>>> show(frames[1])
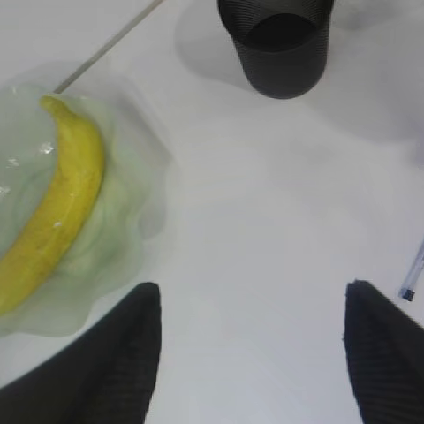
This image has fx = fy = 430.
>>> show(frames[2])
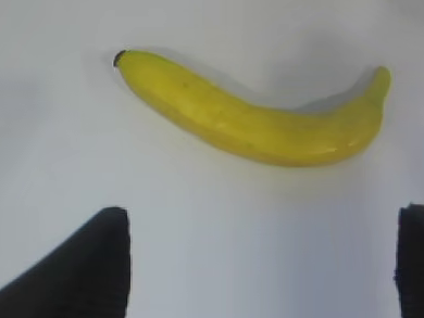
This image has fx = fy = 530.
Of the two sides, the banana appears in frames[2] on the right.
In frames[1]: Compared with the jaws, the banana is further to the left in the image.
